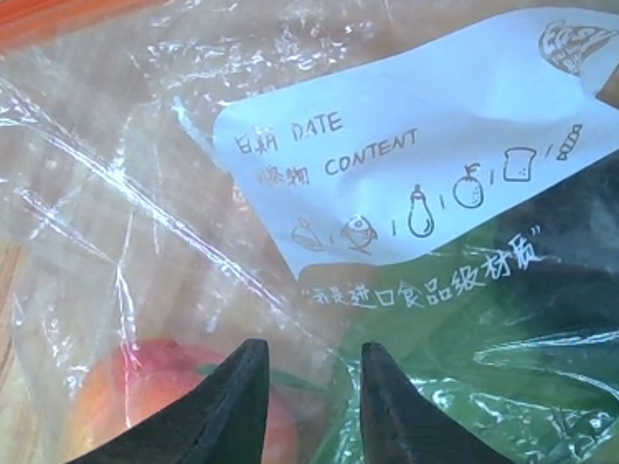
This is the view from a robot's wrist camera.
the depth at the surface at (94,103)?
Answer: 247 mm
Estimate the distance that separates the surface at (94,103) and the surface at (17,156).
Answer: 34 mm
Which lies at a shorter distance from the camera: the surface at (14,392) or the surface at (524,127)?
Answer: the surface at (524,127)
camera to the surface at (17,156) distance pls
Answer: 244 mm
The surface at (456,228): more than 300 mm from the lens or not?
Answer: no
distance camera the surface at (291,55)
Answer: 162 mm
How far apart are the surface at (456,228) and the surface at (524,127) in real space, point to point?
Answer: 33 mm
